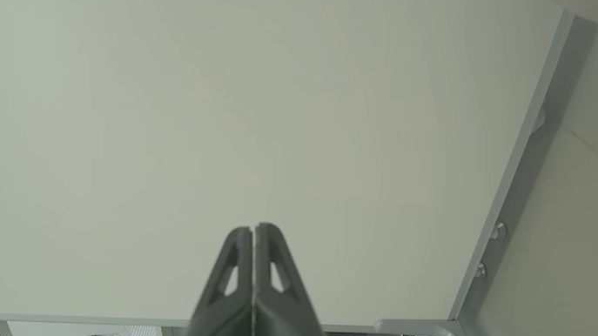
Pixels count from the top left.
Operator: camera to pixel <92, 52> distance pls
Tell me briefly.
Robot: The camera's distance to pixel <92, 52> comes out to 65.2 cm.
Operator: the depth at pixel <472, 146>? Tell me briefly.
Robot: The camera sees pixel <472, 146> at a depth of 79.0 cm.
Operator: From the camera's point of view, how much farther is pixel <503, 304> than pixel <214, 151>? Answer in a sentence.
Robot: Relative to the camera, pixel <503, 304> is deeper than pixel <214, 151> by 17.5 cm.
